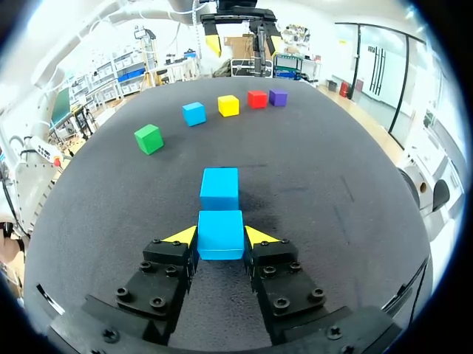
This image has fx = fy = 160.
Measuring horizontal pixel position from the image's left edge, is the purple cube located at (278, 96) nearer to that edge than the green cube located at (148, 136)?
a. yes
b. no
b. no
In a selfie-style mirrored version of this photo, is the green cube located at (148, 136) on the right side?
a. no
b. yes
b. yes
Leave the rightmost of the two items and take the other. Which one gets taken, the purple cube located at (278, 96) or the small solid blue cube located at (194, 110)?
a. the purple cube
b. the small solid blue cube
b. the small solid blue cube
